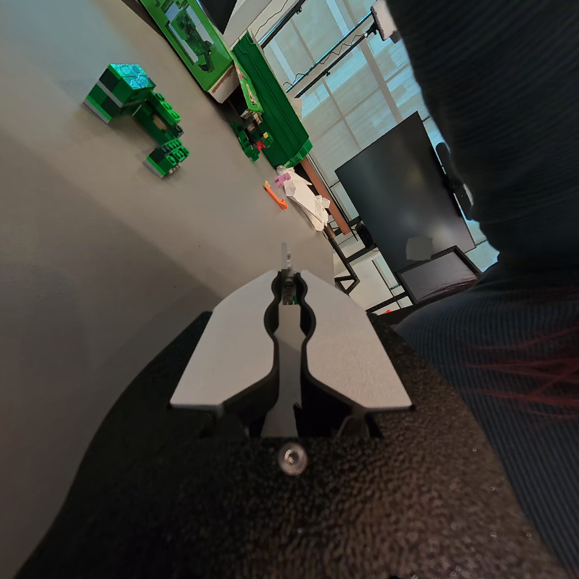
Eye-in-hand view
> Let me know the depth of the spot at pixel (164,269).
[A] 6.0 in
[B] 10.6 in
A
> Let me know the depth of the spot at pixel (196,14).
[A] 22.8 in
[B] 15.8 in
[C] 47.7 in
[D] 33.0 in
B
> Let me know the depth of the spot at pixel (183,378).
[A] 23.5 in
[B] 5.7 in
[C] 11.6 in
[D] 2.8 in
D
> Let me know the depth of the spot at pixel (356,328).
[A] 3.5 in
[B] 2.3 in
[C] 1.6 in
A
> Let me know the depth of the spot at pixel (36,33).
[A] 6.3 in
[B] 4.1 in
A
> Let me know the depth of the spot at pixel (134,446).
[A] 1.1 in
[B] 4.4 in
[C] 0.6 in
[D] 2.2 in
D
